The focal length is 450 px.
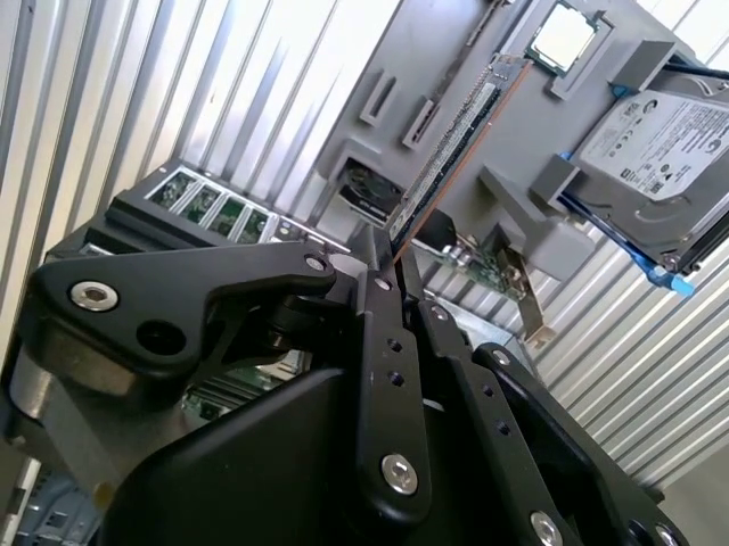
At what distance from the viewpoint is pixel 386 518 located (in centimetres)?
5.7

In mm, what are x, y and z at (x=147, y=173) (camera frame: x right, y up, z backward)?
(-174, 80, -361)

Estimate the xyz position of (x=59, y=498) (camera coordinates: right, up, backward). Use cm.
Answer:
(-24.9, -18.6, -36.6)

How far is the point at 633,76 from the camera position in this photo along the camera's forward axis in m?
0.31

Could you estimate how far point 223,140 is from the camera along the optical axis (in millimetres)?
350

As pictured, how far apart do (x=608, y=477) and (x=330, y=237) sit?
0.32 m

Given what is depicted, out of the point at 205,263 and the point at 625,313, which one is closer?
the point at 205,263

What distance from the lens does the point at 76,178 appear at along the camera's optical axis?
0.36 m

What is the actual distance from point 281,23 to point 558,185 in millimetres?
231

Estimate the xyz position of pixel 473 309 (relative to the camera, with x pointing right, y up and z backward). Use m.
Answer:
(0.106, -0.037, -0.434)

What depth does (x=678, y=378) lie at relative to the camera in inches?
19.17

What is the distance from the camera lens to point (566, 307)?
43.6 cm

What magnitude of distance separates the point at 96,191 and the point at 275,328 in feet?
1.12

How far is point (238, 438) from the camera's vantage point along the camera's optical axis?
0.210 feet

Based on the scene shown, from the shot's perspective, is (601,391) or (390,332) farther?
(601,391)

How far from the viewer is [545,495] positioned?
2.78 inches

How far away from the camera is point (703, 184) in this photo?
0.24 m

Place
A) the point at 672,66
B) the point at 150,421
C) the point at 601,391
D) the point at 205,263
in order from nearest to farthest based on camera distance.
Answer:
the point at 150,421 < the point at 205,263 < the point at 672,66 < the point at 601,391

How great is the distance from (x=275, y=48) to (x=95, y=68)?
13.3 cm

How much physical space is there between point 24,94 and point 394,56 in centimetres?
27.6

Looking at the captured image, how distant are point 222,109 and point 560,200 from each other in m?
0.27

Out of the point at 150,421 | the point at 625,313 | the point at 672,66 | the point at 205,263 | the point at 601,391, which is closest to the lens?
the point at 150,421

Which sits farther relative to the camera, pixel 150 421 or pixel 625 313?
pixel 625 313
